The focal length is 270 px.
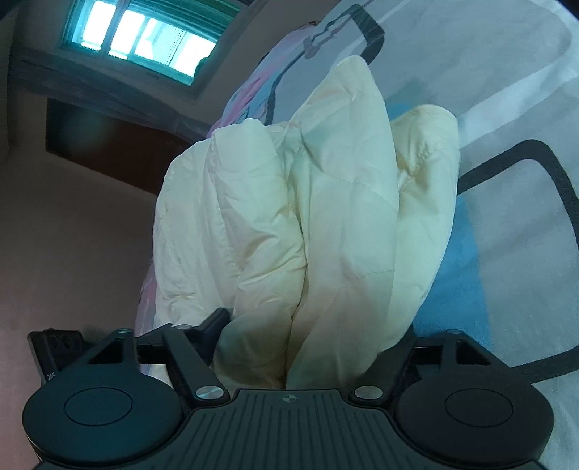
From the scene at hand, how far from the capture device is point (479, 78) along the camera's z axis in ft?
0.38

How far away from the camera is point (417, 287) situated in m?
0.09

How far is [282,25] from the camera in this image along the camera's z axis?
132.8 cm

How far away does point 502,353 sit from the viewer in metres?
0.08

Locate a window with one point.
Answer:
(145, 40)

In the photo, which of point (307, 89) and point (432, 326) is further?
point (307, 89)

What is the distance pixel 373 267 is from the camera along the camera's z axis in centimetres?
8.1

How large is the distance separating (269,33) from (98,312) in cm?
264.3

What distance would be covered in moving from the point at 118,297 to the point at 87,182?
4.105 feet

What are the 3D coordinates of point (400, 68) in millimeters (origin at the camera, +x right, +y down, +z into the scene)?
(94, -157, 182)

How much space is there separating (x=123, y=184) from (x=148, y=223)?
0.53 m

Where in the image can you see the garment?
[326, 217]

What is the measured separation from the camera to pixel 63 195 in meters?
1.95

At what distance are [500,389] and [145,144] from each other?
256.5cm

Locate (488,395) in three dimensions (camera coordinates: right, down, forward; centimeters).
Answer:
(4.8, 3.6, 4.6)

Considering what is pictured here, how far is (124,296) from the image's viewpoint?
85.74 inches

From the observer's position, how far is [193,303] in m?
0.15

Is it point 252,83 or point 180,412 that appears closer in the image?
point 180,412

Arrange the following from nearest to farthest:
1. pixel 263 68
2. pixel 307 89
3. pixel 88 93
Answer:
pixel 307 89
pixel 263 68
pixel 88 93
